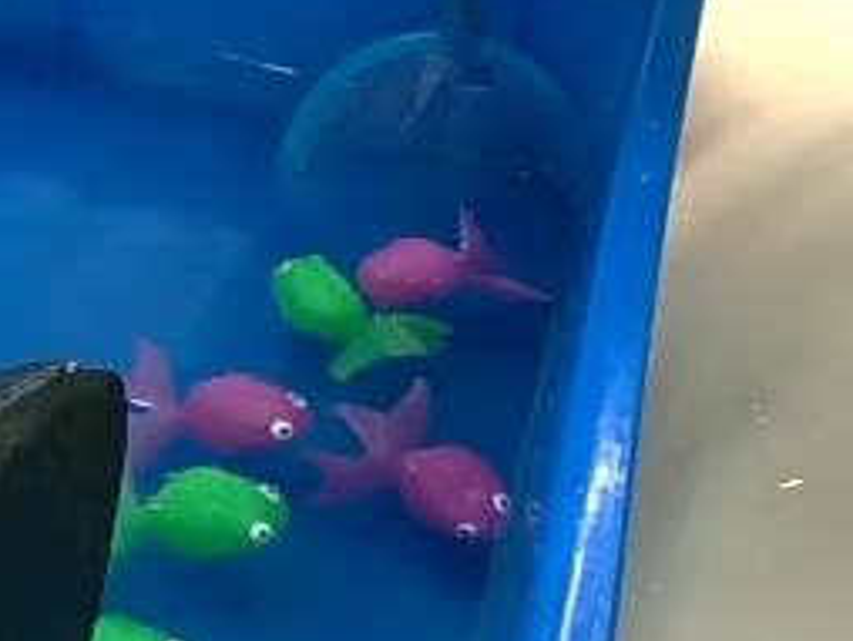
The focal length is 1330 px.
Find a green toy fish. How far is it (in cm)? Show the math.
Pixel: (313, 297)
Edges: (272, 289), (403, 358)
Size in pixels = √((403 - 272)² + (358 - 289)²) = 148 px
Real size ≈ 3.0 cm
Depth = focal length · real size / size in pixels = 1330 · 3.0 / 148 = 27.0 cm
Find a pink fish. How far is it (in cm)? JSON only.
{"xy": [448, 484], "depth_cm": 23.7}
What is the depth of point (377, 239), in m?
0.300
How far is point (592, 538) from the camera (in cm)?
16.8
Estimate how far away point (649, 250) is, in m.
0.217
